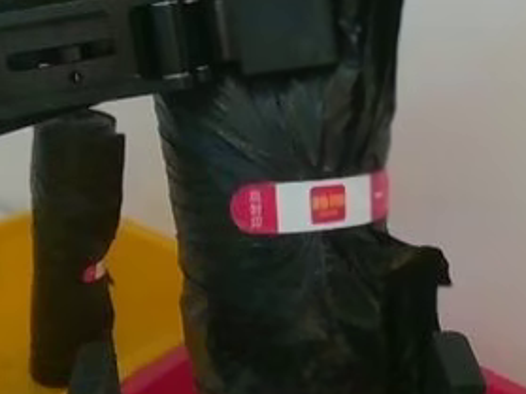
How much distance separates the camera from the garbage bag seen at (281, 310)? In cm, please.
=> 15.4 cm.
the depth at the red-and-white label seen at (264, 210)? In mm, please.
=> 147 mm.
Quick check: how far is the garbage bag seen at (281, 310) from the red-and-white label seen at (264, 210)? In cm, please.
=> 2.2 cm.
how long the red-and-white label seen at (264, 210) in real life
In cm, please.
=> 3.3 cm.
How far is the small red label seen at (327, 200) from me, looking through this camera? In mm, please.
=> 147 mm.
